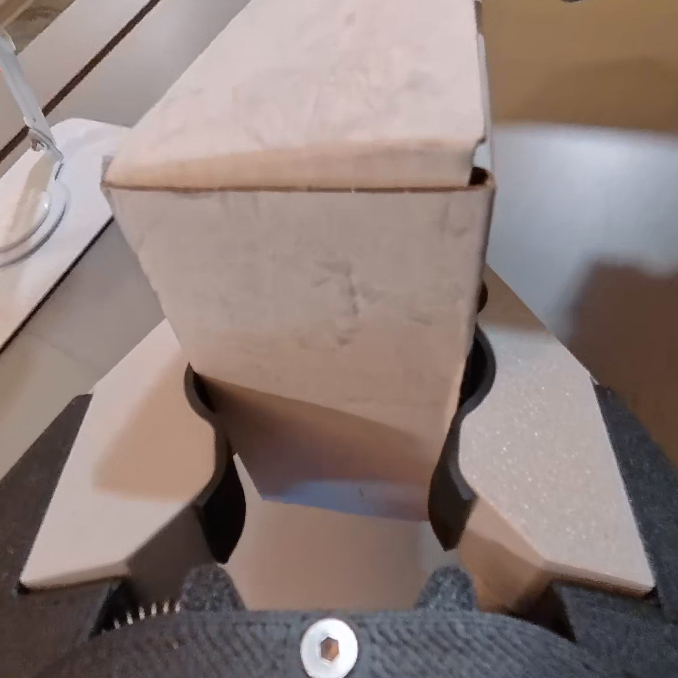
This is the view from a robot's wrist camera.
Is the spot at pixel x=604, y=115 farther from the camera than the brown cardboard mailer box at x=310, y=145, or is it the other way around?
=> The more distant is the spot at pixel x=604, y=115.
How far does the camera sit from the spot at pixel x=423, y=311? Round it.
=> Maybe 3 inches.
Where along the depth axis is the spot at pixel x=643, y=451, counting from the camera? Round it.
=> Estimated at 3 inches.
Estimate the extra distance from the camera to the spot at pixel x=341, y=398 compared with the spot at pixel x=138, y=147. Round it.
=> 1 inch behind.
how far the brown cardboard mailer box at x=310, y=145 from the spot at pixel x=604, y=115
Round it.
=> Roughly 10 inches in a straight line.
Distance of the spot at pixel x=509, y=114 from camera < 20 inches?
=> yes
